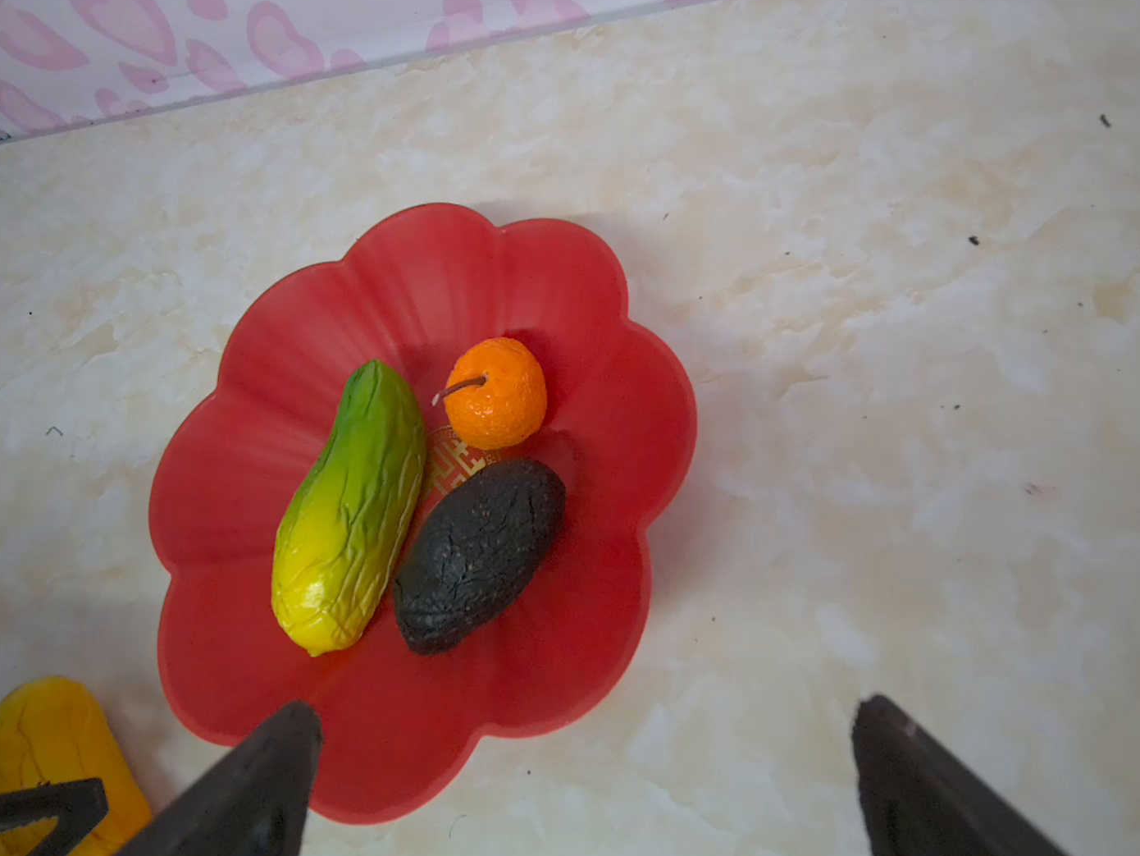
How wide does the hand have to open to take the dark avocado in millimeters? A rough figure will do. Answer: 47 mm
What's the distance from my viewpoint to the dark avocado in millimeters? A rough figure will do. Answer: 222 mm
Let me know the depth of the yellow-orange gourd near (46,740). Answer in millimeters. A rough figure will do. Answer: 251 mm
